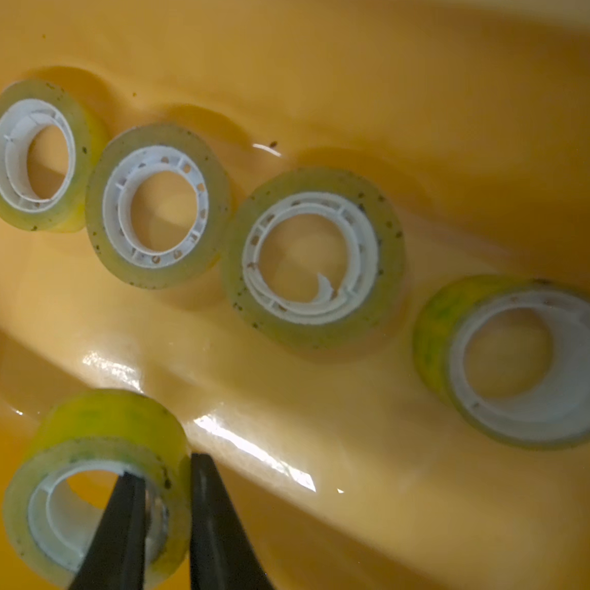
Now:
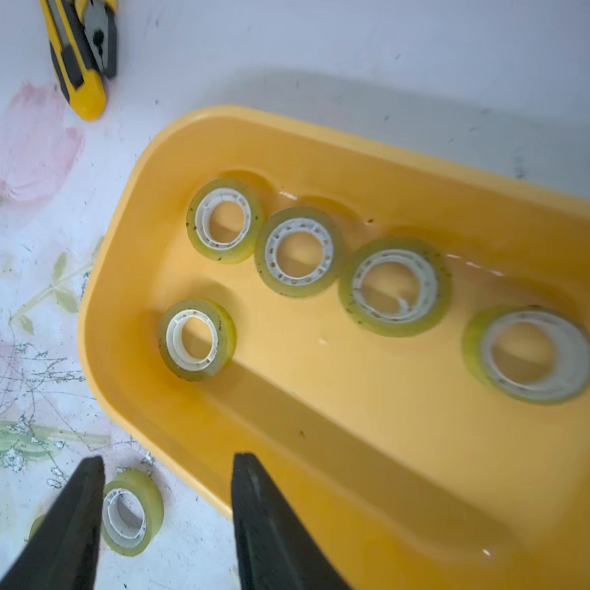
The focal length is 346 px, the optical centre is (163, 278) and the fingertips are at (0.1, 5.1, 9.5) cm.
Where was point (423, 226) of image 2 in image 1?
[354, 148]
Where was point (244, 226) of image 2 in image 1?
[69, 167]
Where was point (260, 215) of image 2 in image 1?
[90, 145]
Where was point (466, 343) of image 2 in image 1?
[421, 343]
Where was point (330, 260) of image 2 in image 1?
[206, 218]
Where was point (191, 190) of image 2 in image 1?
out of view
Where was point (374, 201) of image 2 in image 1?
[274, 107]
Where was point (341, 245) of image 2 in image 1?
[223, 190]
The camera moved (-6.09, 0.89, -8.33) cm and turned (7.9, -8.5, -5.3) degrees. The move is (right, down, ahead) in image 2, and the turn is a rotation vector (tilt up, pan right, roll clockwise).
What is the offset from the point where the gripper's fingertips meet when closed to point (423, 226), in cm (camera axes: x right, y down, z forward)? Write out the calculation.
Same point in image 1: (354, 148)
Lens distortion: small, but non-square pixels can throw off triangulation
Depth by eye ≈ 17.6 cm
Right of the camera ≈ 13.3 cm
Down from the camera ≈ -2.5 cm
From the fingertips = (right, down, depth) − fingertips = (13.3, -2.5, 17.6) − (0.1, 5.1, 9.5) = (13.2, -7.6, 8.1) cm
Between the fingers? no
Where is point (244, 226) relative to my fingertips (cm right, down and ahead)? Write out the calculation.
Same point in image 1: (69, 167)
Lens distortion: small
Corrected for the turn = (69, 167) rotated by (-7.9, 8.5, 5.3) degrees = (132, 215)
Parallax in x = 132 − 244 = -112 px
Pixels from centre = 132 − 163 = -31 px
Depth = (focal length × move right − pixels from centre × move ahead) ÷ parallax = (346 × (-6.09) − (-31) × (-8.33)) ÷ (-112) = (-2107.14 − 258.23) ÷ (-112) = -2365.37 ÷ (-112) = 21.1 cm
Right of the camera ≈ 5.0 cm
Down from the camera ≈ -3.0 cm
From the fingertips = (right, down, depth) − fingertips = (5.0, -3.0, 21.1) − (0.1, 5.1, 9.5) = (4.9, -8.1, 11.6) cm
Between the fingers? no
